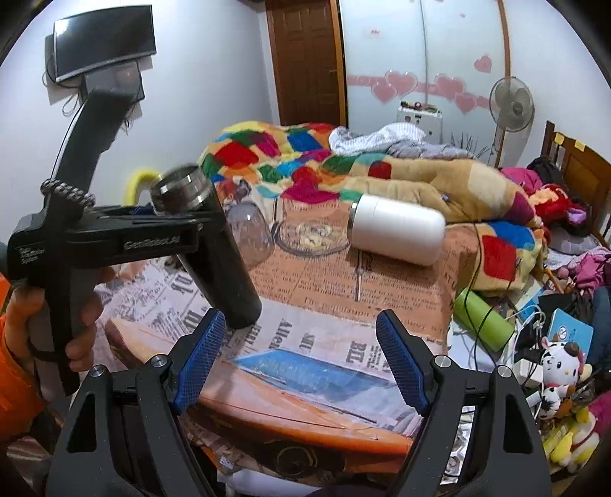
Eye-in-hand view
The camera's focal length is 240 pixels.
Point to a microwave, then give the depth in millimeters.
I can't spot any microwave.
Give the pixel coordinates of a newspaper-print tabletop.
(325, 337)
